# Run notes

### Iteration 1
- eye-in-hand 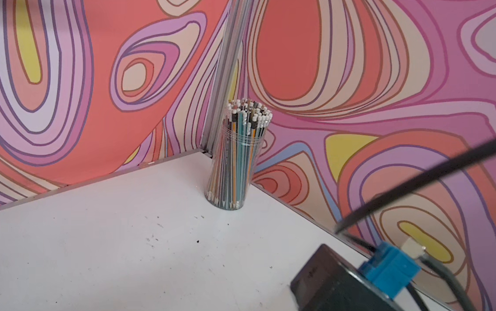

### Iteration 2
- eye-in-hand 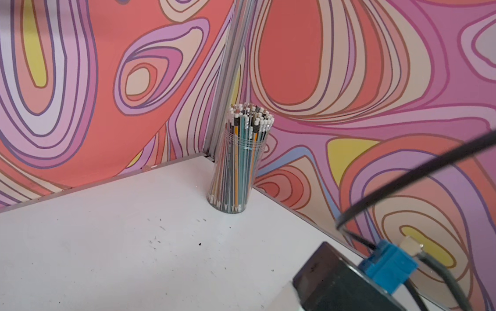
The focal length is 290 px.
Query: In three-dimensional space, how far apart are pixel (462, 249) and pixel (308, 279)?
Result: 55.5 centimeters.
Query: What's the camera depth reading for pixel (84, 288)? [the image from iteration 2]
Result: 33.8 centimeters.
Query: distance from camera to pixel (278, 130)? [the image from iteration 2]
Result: 74.4 centimeters.
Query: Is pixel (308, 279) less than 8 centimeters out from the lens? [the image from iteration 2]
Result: No.
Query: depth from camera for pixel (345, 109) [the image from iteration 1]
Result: 64.8 centimeters.
